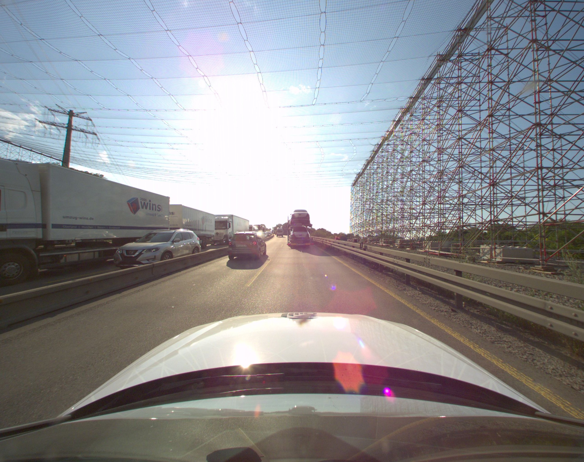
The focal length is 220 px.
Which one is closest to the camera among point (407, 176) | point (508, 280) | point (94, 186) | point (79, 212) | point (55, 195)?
point (508, 280)

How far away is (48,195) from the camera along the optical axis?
7.61 metres

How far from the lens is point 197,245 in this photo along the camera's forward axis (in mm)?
12137

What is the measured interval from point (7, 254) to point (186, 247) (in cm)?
536

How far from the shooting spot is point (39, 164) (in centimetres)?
756

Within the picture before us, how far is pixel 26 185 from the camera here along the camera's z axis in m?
7.03

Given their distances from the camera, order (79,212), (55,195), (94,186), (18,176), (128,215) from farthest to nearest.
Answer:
(128,215) > (94,186) > (79,212) > (55,195) > (18,176)

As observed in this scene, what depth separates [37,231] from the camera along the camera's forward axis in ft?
23.8

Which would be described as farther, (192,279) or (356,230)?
(356,230)

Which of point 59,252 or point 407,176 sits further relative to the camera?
point 407,176

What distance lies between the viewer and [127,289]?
234 inches

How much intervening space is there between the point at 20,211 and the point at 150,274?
4335 mm

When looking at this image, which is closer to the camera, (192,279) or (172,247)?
(192,279)

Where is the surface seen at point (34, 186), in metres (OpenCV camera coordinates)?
(-8.68, -1.41, 7.24)

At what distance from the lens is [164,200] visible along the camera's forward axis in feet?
47.5

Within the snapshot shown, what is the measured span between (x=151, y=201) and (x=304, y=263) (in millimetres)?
9981

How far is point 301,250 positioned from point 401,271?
12.2m

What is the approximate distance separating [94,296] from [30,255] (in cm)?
450

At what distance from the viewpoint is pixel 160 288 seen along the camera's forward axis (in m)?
6.01

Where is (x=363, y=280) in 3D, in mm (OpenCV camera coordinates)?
(2089, 1547, 6734)

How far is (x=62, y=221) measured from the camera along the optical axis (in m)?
8.02

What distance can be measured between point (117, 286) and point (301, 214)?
50.9 feet

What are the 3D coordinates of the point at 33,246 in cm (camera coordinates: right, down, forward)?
(-868, 53, 723)
